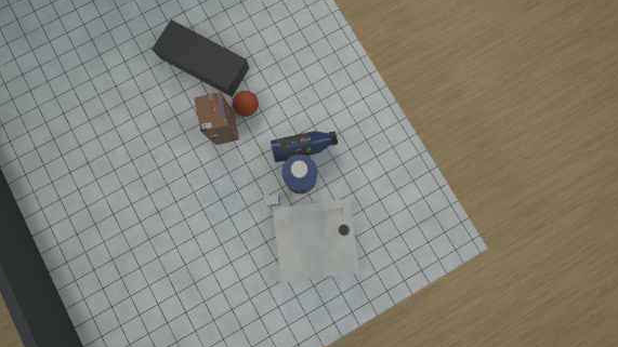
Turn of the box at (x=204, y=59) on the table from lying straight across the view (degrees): 29 deg
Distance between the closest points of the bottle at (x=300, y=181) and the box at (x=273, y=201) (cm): 2.5 cm
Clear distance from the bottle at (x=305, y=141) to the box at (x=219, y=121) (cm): 7.2 cm
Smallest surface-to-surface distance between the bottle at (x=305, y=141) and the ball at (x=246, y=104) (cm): 7.1 cm
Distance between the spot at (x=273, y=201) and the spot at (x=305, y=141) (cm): 14.3 cm
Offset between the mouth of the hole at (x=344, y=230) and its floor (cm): 4.2 cm
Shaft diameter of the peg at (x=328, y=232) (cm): 1.9 cm
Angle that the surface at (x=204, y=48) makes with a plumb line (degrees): 90 deg
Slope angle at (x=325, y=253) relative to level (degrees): 0 deg
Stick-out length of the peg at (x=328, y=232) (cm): 1.4 cm
